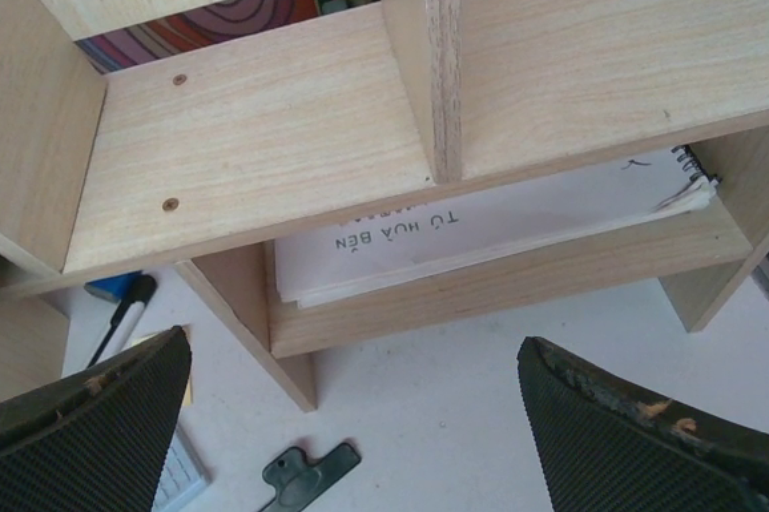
Q1. how far till the fingertips are even with the shelf board located at (699, 238)
(Unit: meters) Answer in a sentence.
A1. The gripper's remaining advance to be level with the shelf board located at (699, 238) is 0.154 meters.

Q2. The spiral notebook located at (331, 263), relative to the gripper: left side or right side? Answer in a sentence.
A2. To bring the tool in line with the spiral notebook located at (331, 263), nudge it left.

Q3. if the hand moves 0.08 meters straight ahead, does it still fall short of the bookshelf located at (542, 68)
A3. Yes

Q4. How far should the hand move laterally to line up with the bookshelf located at (542, 68)? (Unit: meters) Answer in a sentence.
A4. In the left-right direction, the bookshelf located at (542, 68) is displaced from the claw by 0.089 meters right.

Q5. Relative to the hand, does the shelf board located at (699, 238) fall on the left or right? Answer in a sentence.
A5. To reach the shelf board located at (699, 238), the hand has to go right.

Q6. Does the TCP fall short of the spiral notebook located at (331, 263) after 0.28 meters along its heading?
A6. No

